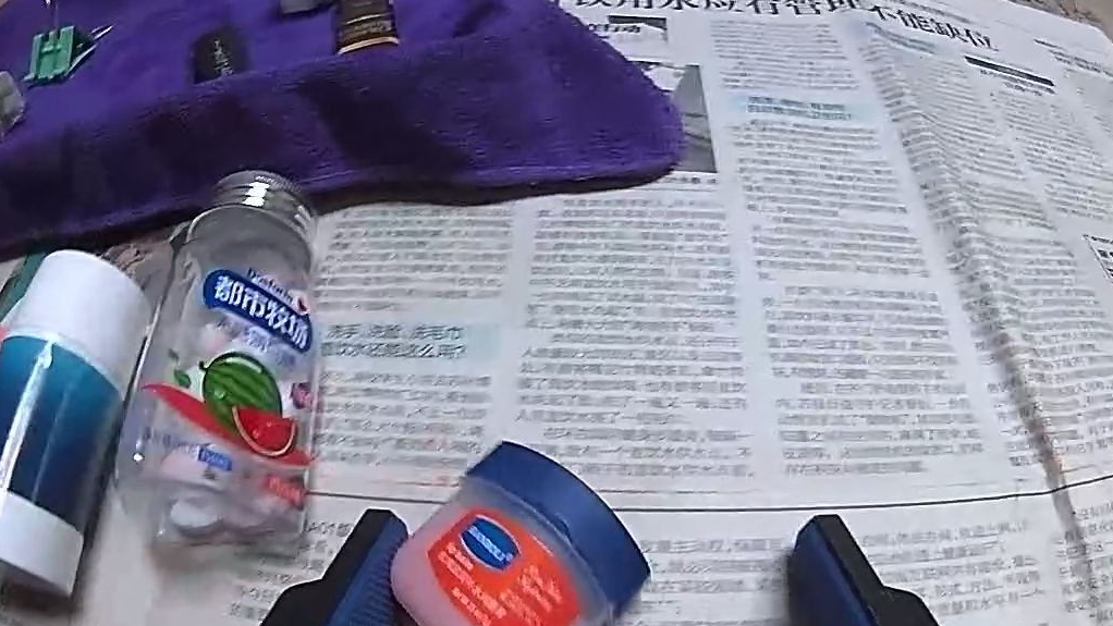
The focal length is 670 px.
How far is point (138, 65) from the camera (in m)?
0.228
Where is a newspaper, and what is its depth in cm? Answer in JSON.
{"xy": [943, 289], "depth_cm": 16.1}
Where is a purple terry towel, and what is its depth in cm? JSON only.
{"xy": [494, 91], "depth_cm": 16.2}
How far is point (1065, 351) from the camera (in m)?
0.146
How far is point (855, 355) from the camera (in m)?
0.149
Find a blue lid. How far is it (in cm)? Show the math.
Position in the image: (520, 470)
Edges: (493, 448), (641, 586)
Size in the image = √((641 - 493)² + (586 - 448)²) = 202 px
Actual size ≈ 3.3 cm
Distance from the camera = focal length · actual size / size in the image = 670 · 3.3 / 202 = 10.9 cm
